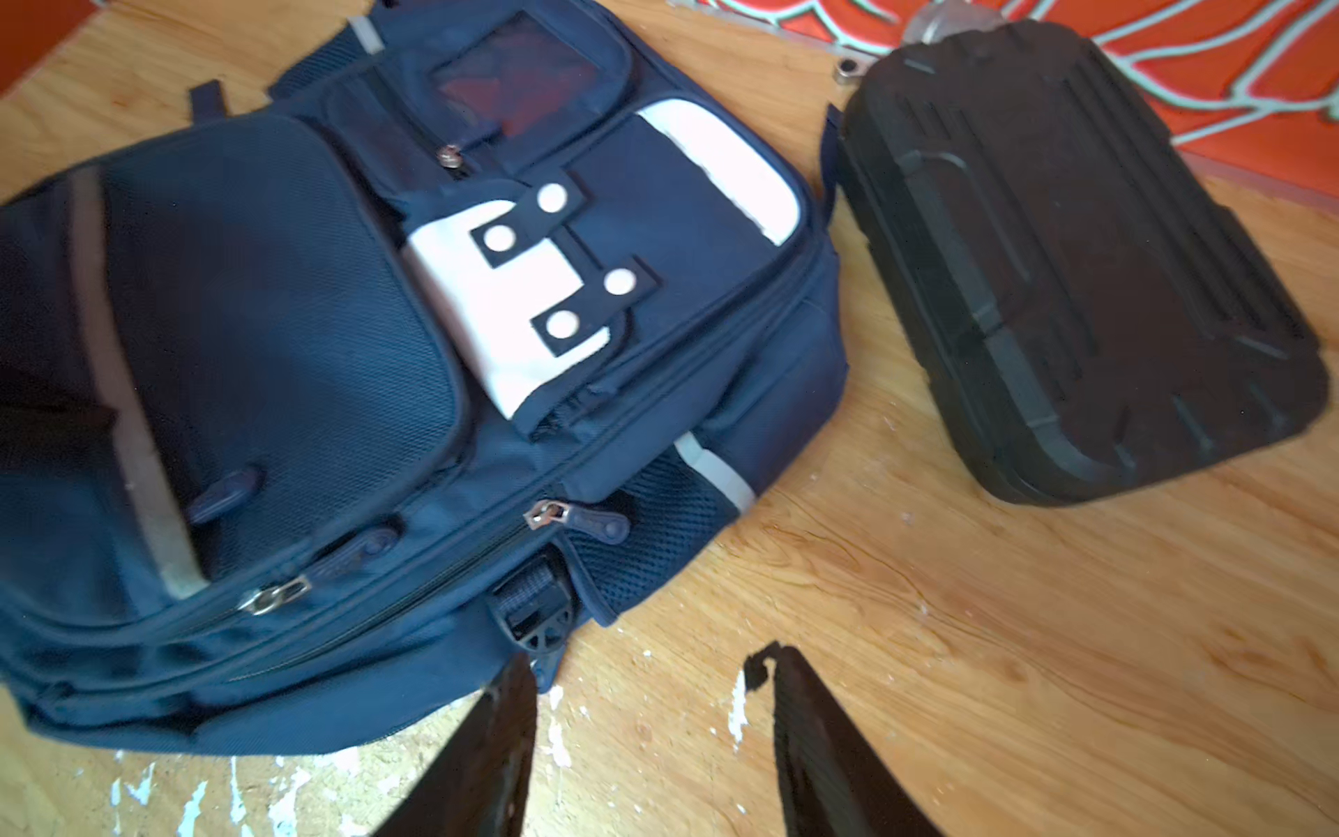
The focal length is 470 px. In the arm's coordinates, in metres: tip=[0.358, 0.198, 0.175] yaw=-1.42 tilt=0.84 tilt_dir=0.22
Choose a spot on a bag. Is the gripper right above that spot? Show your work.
Bag: pixel (379, 434)
Going straight down, the gripper lands at: (673, 628)
Gap right in the picture ≈ -0.109 m
Gap up in the picture ≈ 0.069 m
Picture right, in the arm's axes = (cos(yaw), sin(yaw)) = (cos(-1.42), sin(-1.42)) = (0.150, -0.989)
Picture up, in the arm's axes = (-sin(yaw), cos(yaw)) = (0.989, 0.150)
Move = gap right × picture right + gap up × picture up = -0.109 × (0.150, -0.989) + 0.069 × (0.989, 0.150) = (0.052, 0.118) m
Target = tip + move = (0.358, 0.198) + (0.052, 0.118) = (0.410, 0.316) m
Length of the move = √(0.052² + 0.118²) = 0.129 m
Lined up (within 0.02 m)? 0.129 ≥ 0.02, so no
